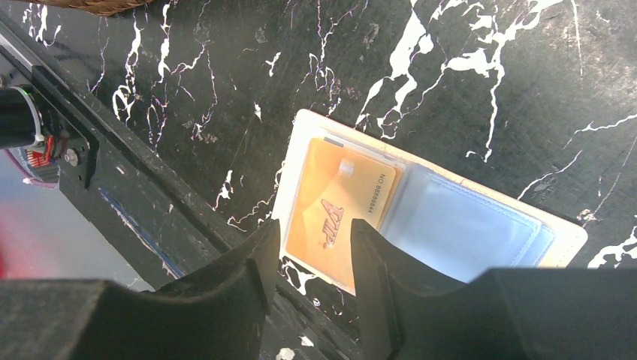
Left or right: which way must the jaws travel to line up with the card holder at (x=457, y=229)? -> right
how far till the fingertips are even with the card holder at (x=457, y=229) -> approx. 0.7 cm
